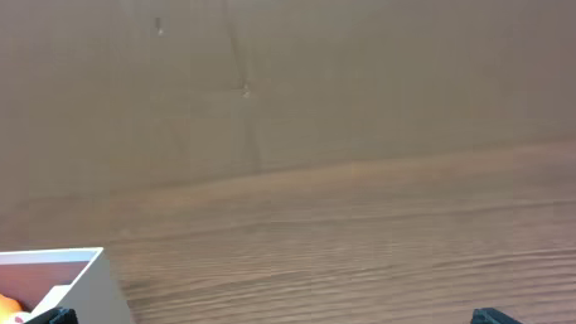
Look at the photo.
Question: Camera-to-surface at (x=318, y=272) range? Tell me briefly.
Answer: That's 0.403 meters.

Question: The surface at (x=320, y=304) or the surface at (x=93, y=138): which one is nearer the camera? Tell me briefly.
Answer: The surface at (x=320, y=304) is closer to the camera.

Question: Ranking the surface at (x=315, y=319) and the surface at (x=179, y=126) by distance from the camera, which comes out farther? Tell me briefly.
Answer: The surface at (x=179, y=126), it's more distant.

Question: From the surface at (x=318, y=272), how far is the surface at (x=179, y=126)? Tell me briefly.
Answer: Estimated: 0.343 meters.

Question: Depth estimate for the surface at (x=395, y=149), please. Tell me briefly.
Answer: Its depth is about 0.620 meters.

Question: How far away from the viewer does the surface at (x=478, y=33) sit? Tell me briefly.
Answer: Somewhere near 0.549 meters.

Question: Calculate the distance from the surface at (x=315, y=319) to the surface at (x=320, y=304). Tell me briefly.
Answer: Close to 0.018 meters.

